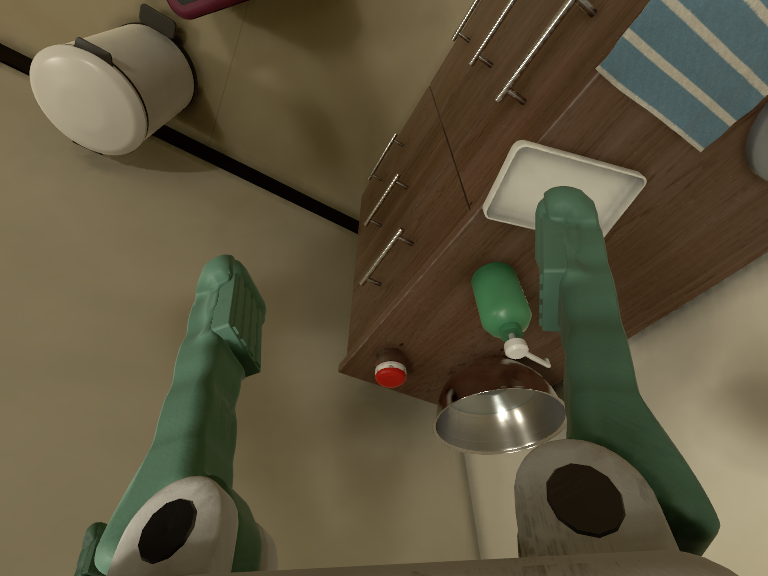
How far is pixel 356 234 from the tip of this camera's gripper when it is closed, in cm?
137.5

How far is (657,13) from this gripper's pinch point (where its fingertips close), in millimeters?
467

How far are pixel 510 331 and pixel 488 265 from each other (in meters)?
0.122

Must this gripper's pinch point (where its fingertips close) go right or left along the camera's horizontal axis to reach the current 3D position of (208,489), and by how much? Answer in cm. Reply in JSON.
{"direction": "left", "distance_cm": 3.2}

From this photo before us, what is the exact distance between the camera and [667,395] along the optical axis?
657 mm

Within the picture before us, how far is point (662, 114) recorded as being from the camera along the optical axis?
0.454 meters

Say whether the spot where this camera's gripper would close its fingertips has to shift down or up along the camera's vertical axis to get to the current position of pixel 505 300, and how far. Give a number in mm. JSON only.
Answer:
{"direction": "down", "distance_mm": 30}

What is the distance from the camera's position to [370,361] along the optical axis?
0.793 m

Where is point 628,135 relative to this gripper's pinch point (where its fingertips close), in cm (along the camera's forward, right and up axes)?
(33.7, 30.9, 18.2)

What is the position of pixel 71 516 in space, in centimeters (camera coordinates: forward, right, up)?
(56.4, -47.2, -34.5)

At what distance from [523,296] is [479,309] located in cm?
6.7

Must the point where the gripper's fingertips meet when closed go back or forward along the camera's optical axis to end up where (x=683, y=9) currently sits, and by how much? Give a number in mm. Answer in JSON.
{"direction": "forward", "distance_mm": 250}

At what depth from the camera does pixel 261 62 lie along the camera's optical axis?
45.70 inches

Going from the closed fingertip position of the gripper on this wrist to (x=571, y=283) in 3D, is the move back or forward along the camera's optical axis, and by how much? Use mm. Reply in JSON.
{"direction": "back", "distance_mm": 47}

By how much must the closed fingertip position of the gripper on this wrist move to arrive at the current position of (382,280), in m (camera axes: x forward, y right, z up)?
(0.694, -0.005, 0.005)

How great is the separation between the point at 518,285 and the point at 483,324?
83 mm

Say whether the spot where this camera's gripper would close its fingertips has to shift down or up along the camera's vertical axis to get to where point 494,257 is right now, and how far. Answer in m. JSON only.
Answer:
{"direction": "up", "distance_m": 0.038}

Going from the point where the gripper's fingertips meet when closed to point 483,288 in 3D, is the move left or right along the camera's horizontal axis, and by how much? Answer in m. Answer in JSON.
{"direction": "right", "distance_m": 0.154}

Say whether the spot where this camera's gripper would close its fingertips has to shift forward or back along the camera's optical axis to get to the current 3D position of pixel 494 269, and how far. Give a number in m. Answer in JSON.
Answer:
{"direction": "forward", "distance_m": 0.459}

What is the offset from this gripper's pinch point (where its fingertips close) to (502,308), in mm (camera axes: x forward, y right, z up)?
(403, 170, -41)
